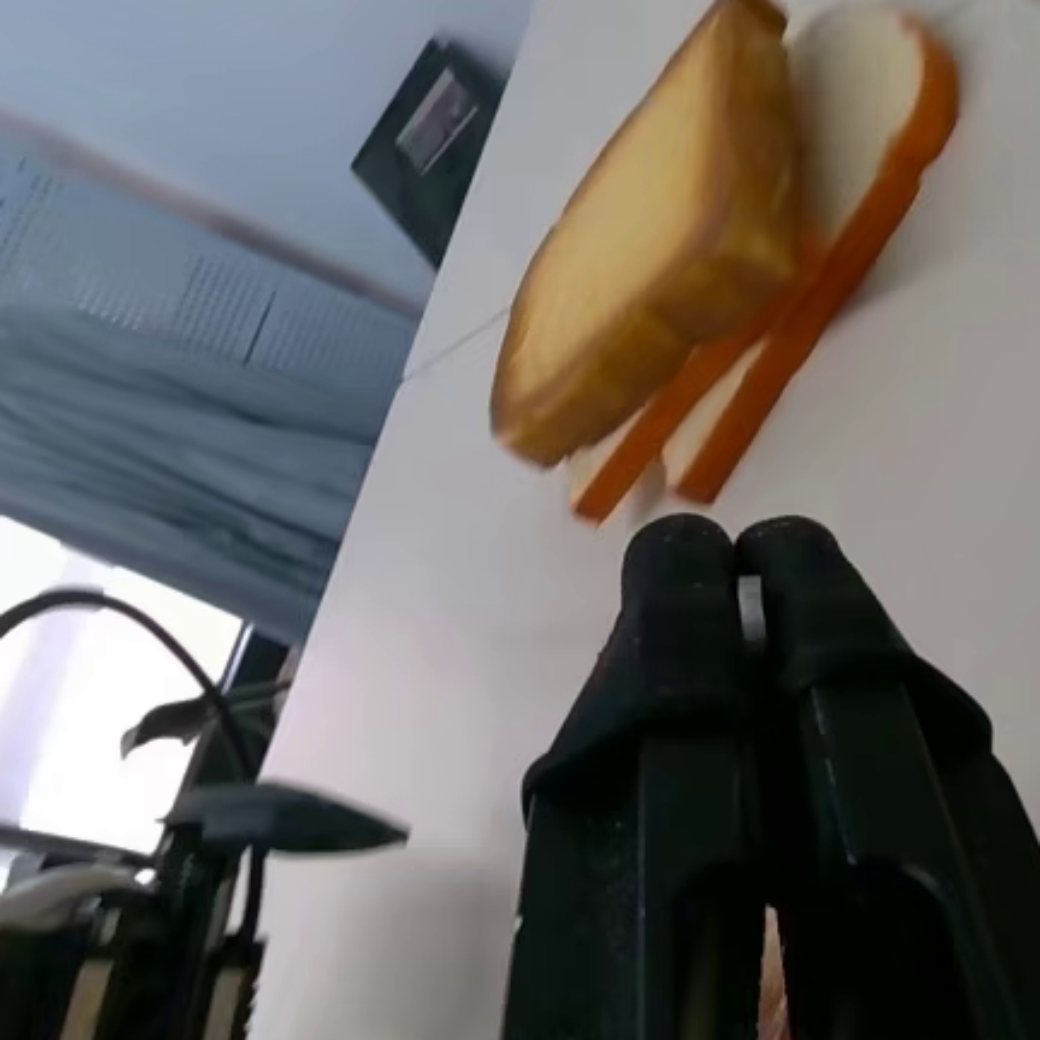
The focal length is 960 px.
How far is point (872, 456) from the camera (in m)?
0.214
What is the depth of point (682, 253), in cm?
22.9
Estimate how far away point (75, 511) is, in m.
1.300
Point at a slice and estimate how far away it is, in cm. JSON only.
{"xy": [670, 249], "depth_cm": 23.7}
